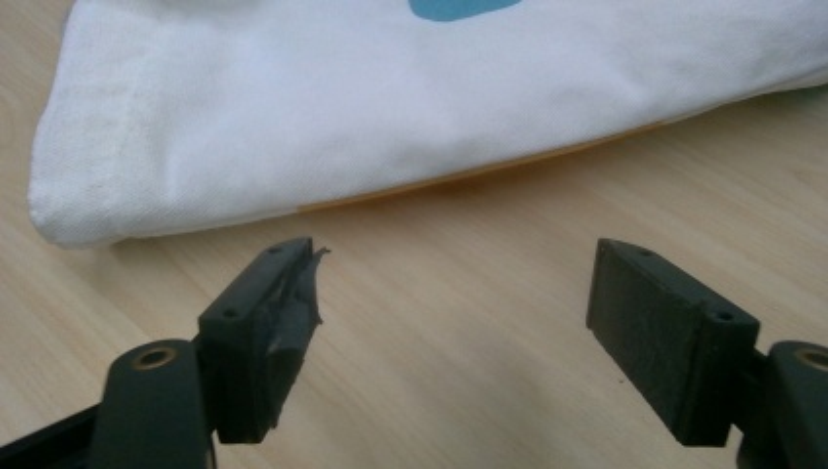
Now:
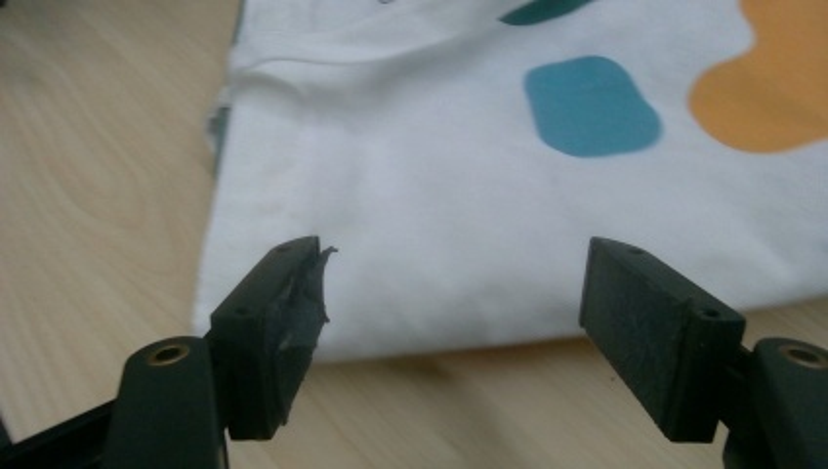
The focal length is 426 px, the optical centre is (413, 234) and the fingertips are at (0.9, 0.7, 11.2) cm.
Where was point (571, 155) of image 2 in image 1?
[440, 21]
